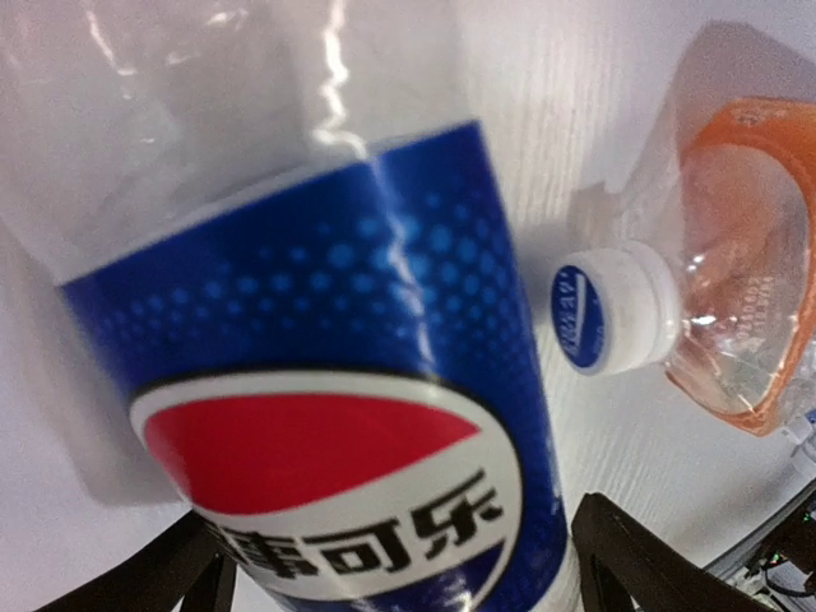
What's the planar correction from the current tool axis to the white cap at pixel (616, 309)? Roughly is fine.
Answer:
4 cm to the right and 5 cm up
